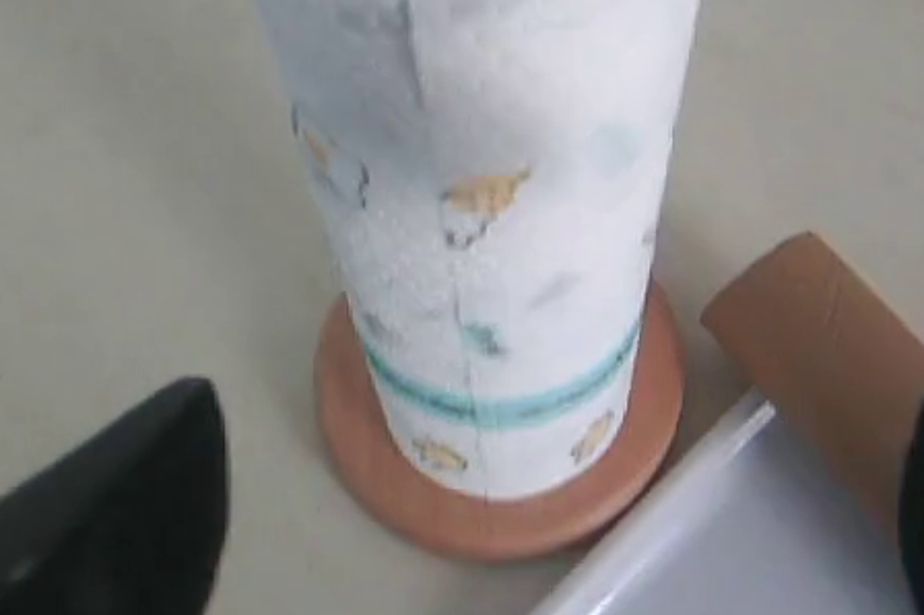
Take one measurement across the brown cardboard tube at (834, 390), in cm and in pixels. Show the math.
Real span ~ 4.6 cm
Edge pixels: (795, 426), (906, 327)
Span in the image = sqrt((906 - 795)**2 + (426 - 327)**2) = 149 px
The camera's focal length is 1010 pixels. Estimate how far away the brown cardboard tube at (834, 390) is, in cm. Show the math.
Distance from the camera = focal length * real span / span in the image = 1010 * 4.6 / 149 = 31.2 cm
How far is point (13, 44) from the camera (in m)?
0.452
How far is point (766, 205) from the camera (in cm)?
41.6
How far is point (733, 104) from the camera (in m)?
0.446
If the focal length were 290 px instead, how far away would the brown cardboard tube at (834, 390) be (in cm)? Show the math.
Distance from the camera = focal length * real span / span in the image = 290 * 4.6 / 149 = 9.0 cm
